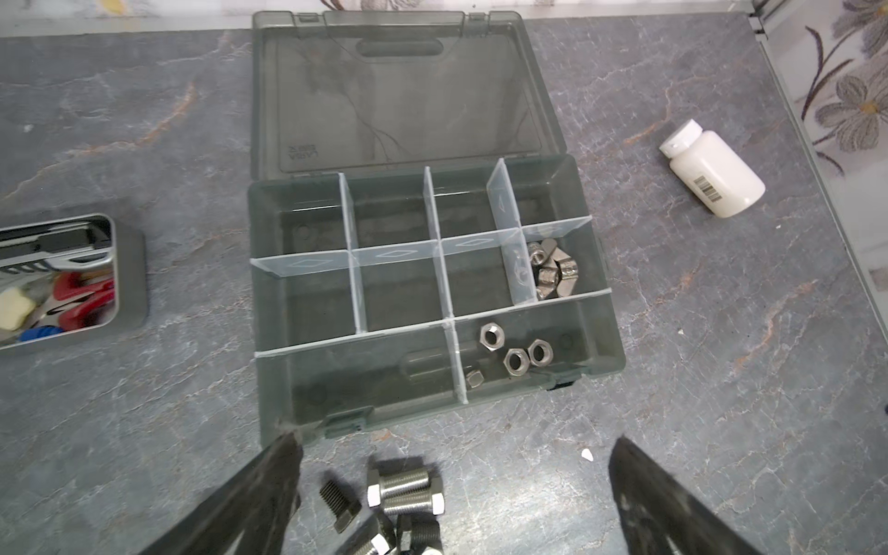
### Where should a robot be, right or left of the white bottle at (x=715, y=169), to push it away from the side edge of the picture it's nearest?
a. right b. left
a

### If you extend the line from the white bottle at (x=715, y=169) through the silver hex nuts at (x=514, y=355) beyond the silver hex nuts at (x=514, y=355), does it keep heading left or right horizontally?
a. right b. left
b

### The steel tray at (x=129, y=289) would vanish from the frame earliest under a pan in which direction, right or left?
a. right b. left
a

### From the camera's view, which side of the gripper is the wing nuts at (x=550, y=271) not on, right or left?
a. left b. right
a

